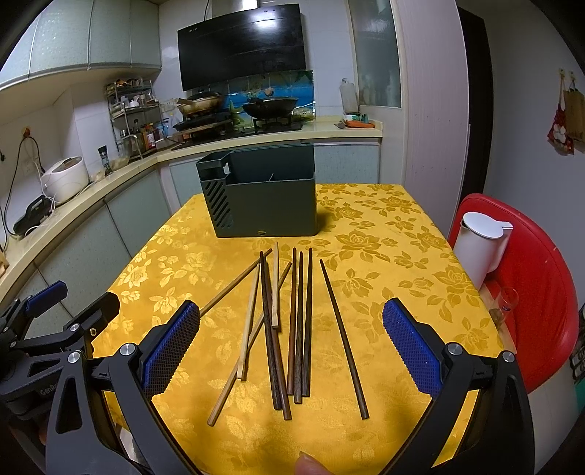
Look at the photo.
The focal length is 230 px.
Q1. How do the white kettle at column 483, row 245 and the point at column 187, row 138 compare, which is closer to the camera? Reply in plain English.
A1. Depth-wise, of the white kettle at column 483, row 245 and the point at column 187, row 138, the nearer is the white kettle at column 483, row 245.

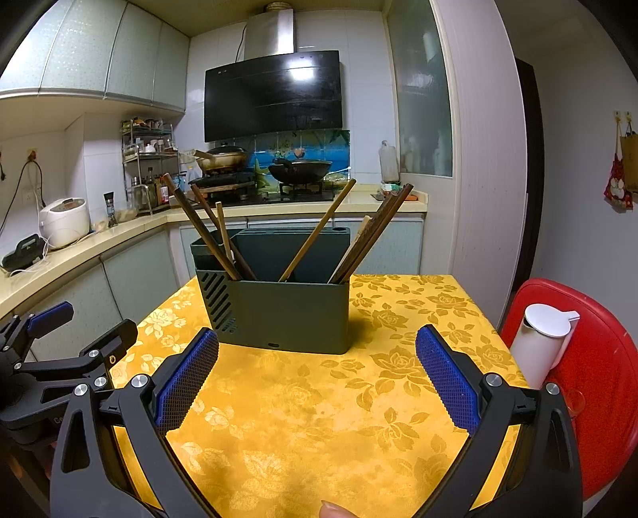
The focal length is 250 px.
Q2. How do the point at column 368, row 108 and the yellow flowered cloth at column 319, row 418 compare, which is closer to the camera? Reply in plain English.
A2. Depth-wise, of the point at column 368, row 108 and the yellow flowered cloth at column 319, row 418, the nearer is the yellow flowered cloth at column 319, row 418.

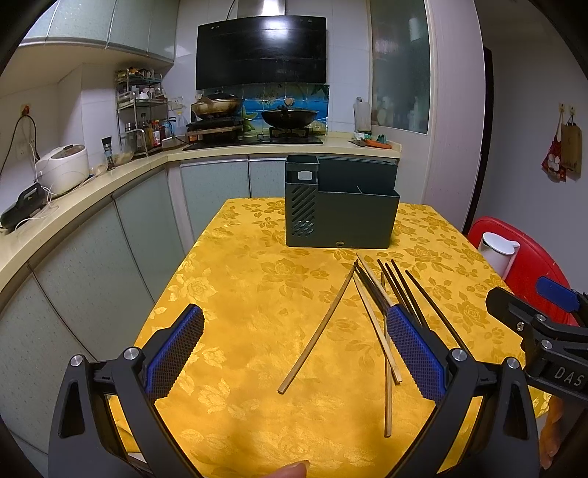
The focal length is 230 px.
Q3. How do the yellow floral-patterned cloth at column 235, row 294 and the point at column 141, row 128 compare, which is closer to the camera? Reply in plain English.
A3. Depth-wise, of the yellow floral-patterned cloth at column 235, row 294 and the point at column 141, row 128, the nearer is the yellow floral-patterned cloth at column 235, row 294.

